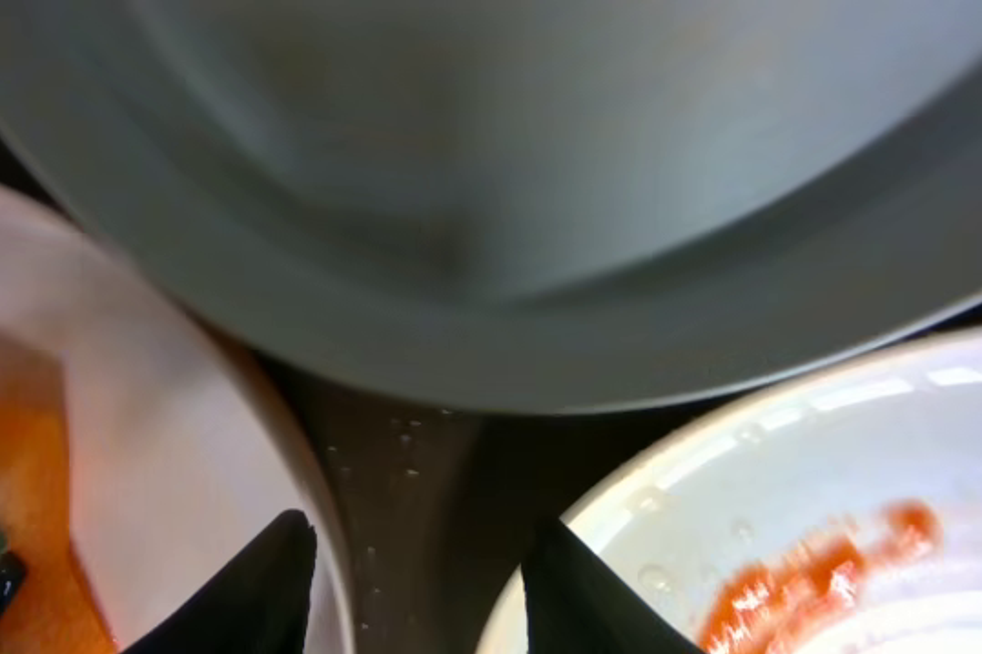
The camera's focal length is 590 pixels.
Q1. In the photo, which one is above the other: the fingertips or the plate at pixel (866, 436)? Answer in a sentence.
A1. In the photo, the plate at pixel (866, 436) is above the fingertips.

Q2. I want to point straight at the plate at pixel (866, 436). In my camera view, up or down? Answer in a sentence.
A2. To point straight at the plate at pixel (866, 436), the robot's hand shifts in its camera picture up.

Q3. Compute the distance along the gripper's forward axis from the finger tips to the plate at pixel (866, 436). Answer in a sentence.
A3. The gripper's remaining advance to be level with the plate at pixel (866, 436) is 1.1 cm.

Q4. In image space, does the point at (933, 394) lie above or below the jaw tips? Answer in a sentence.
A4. In the picture, the point at (933, 394) is above the jaw tips.

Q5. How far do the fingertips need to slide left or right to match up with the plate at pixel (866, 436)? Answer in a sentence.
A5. To line the gripper up with the plate at pixel (866, 436), it needs to move 7.6 cm right.

